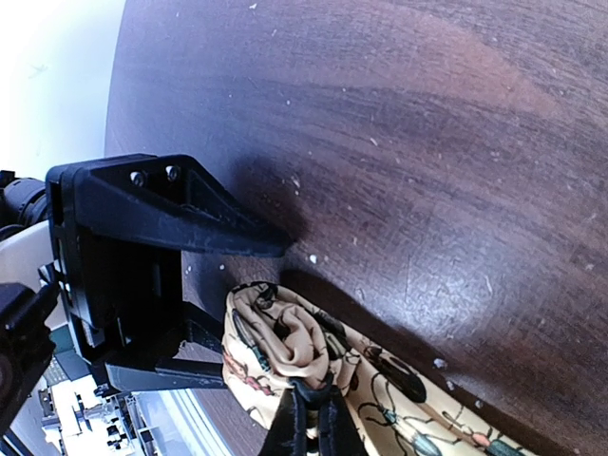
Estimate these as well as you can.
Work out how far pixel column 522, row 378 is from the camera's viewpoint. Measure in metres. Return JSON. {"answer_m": 0.060}
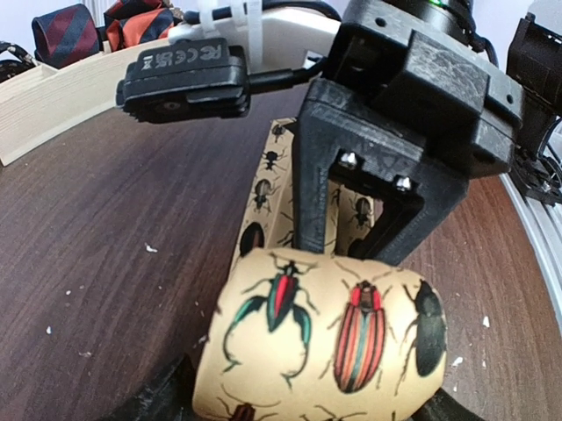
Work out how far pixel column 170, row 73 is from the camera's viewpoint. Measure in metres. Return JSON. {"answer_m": 0.093}
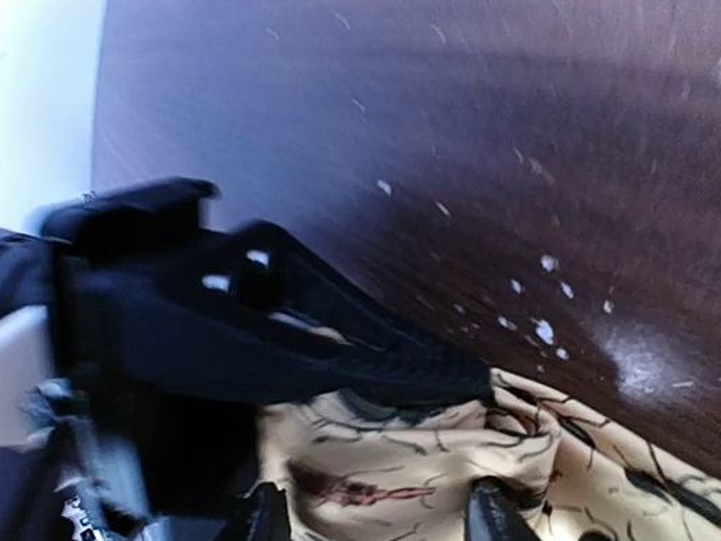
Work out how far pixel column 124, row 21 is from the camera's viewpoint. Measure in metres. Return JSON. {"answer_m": 0.384}
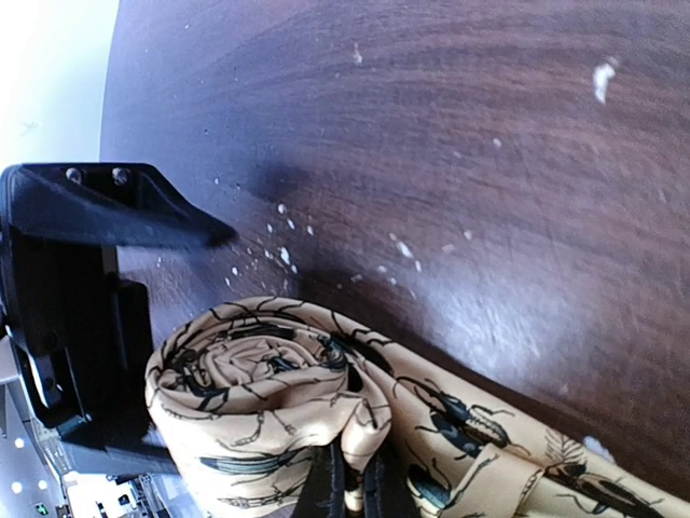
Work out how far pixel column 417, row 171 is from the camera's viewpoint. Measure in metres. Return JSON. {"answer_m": 0.079}
